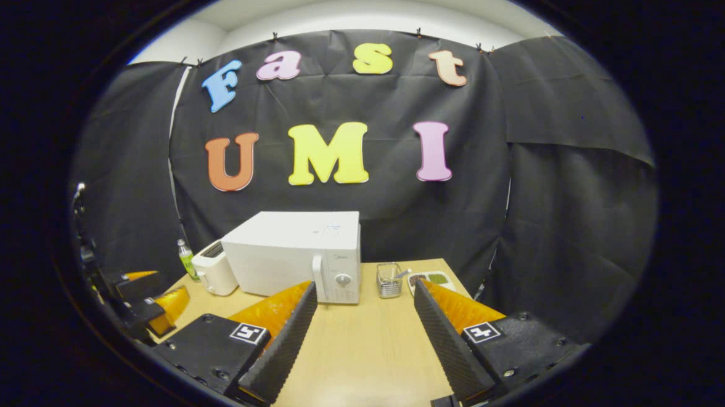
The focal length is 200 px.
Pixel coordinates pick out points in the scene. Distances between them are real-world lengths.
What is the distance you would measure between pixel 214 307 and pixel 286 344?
0.677 meters

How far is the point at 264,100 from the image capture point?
27.63 inches

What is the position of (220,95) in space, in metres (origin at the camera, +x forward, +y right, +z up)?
(0.635, -0.704, 0.625)

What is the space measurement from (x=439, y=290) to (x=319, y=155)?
2.647 ft

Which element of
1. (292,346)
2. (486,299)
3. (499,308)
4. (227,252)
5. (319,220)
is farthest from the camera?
(486,299)

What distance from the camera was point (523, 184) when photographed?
0.715 m

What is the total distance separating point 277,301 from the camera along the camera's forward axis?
0.337 ft

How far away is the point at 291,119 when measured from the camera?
766 millimetres

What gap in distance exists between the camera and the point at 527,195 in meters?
0.689

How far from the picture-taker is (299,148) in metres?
0.806

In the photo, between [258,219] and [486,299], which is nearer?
[258,219]

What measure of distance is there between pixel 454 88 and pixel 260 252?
1.132 meters

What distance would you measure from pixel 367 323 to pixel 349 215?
0.434 meters

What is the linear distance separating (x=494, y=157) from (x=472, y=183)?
209 millimetres

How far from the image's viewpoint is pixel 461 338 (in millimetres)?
60

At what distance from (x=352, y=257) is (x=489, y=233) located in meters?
0.823

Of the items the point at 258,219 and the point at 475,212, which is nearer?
the point at 258,219

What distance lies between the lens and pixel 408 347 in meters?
0.353

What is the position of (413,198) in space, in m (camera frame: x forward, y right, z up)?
(0.854, 0.230, 0.026)

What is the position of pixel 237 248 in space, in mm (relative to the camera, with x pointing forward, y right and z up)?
(474, -366, -147)

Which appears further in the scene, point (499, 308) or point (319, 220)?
point (499, 308)

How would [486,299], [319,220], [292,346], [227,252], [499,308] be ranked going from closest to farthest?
[292,346] < [227,252] < [319,220] < [499,308] < [486,299]

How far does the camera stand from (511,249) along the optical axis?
789mm
